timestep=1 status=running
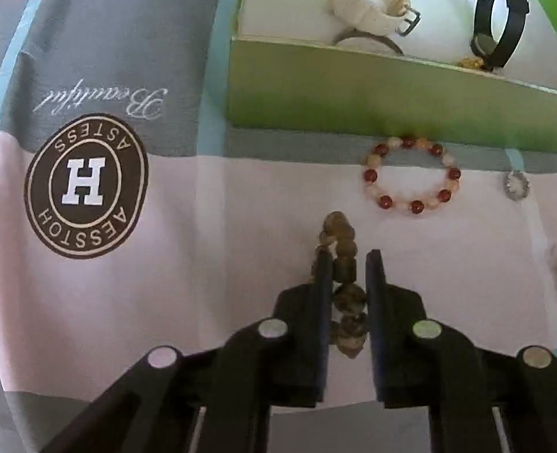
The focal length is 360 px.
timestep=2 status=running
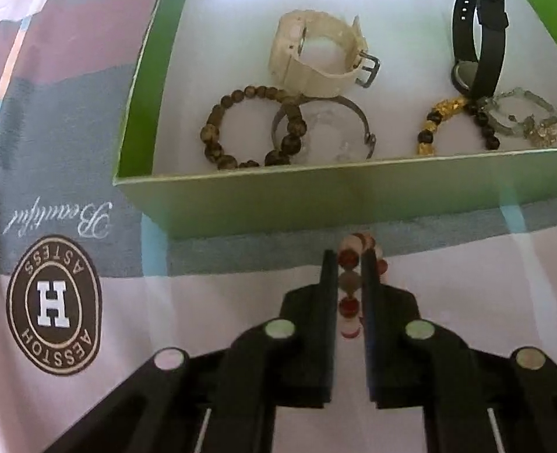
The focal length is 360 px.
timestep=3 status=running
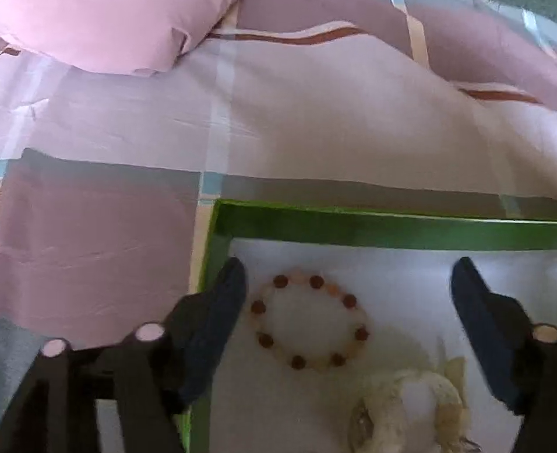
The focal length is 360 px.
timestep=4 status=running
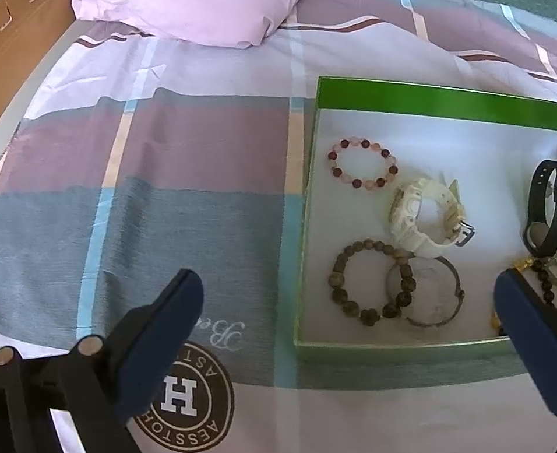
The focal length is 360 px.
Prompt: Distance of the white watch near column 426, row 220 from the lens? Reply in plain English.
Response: It's roughly 272 millimeters from the lens.

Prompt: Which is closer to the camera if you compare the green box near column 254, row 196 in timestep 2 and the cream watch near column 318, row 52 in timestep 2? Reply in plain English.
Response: That would be the green box.

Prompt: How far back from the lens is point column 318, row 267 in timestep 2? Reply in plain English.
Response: The camera is 181 millimeters from point column 318, row 267 in timestep 2.

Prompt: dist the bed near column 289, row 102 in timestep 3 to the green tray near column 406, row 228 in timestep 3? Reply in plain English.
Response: Estimated: 151 millimeters.

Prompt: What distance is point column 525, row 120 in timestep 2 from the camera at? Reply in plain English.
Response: About 197 millimeters.

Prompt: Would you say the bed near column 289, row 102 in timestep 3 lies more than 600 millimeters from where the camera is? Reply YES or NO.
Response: NO

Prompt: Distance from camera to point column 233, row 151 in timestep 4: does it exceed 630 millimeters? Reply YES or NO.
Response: NO

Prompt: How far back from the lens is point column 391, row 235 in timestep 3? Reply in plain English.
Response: It's roughly 149 millimeters from the lens.

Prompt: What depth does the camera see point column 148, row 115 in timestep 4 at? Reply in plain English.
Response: Estimated at 352 millimeters.

